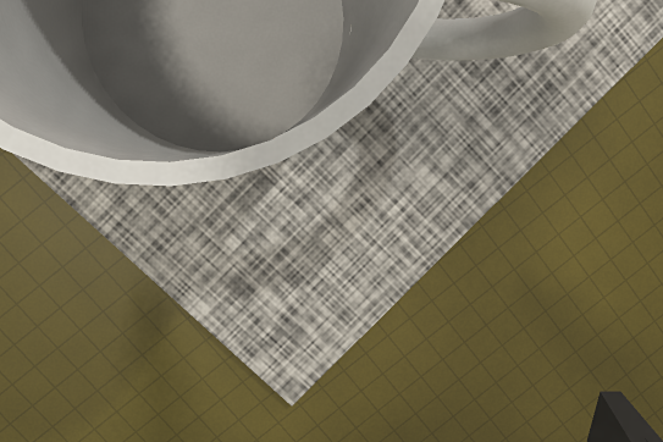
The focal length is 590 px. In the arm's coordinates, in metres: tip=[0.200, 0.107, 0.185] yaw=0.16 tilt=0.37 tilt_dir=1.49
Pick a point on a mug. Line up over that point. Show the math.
Mug: at (213, 36)
Where the gripper would land: (258, 283)
Error right in the picture ~ -0.009 m
Error up in the picture ~ 0.073 m
Picture right, in the arm's axes = (cos(yaw), sin(yaw)) = (cos(0.16), sin(0.16)) = (0.987, 0.159)
Picture up, in the arm's axes = (-sin(yaw), cos(yaw)) = (-0.159, 0.987)
Move = error right * picture right + error up * picture up = -0.009 * (0.987, 0.159) + 0.073 * (-0.159, 0.987) = (-0.020, 0.071) m
New position = tip + move = (0.200, 0.107) + (-0.020, 0.071) = (0.180, 0.178) m
Length of the move = sqrt((-0.020)**2 + 0.071**2) = 0.074 m
Already lined up (within 0.02 m)? 0.074 >= 0.02, so no
